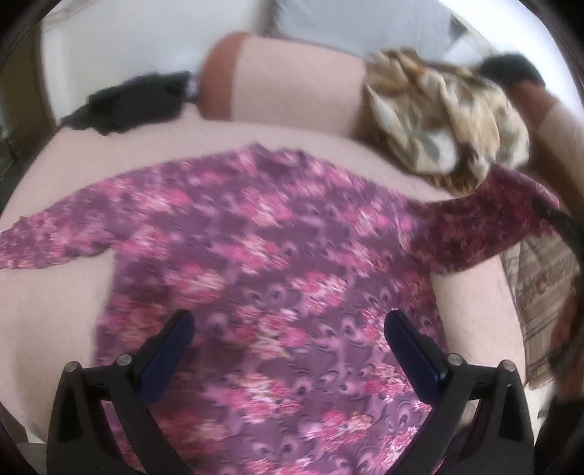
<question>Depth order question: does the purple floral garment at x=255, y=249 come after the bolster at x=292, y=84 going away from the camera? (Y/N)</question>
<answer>N.</answer>
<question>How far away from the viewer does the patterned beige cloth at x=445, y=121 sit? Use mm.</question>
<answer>368 mm.</answer>
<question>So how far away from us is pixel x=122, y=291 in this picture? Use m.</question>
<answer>0.195 m.</answer>
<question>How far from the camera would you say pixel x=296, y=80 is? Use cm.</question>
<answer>41.8 cm.</answer>
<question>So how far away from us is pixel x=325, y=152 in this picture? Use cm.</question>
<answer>44.4 cm.</answer>
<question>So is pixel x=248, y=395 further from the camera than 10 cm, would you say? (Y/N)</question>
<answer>Y.</answer>
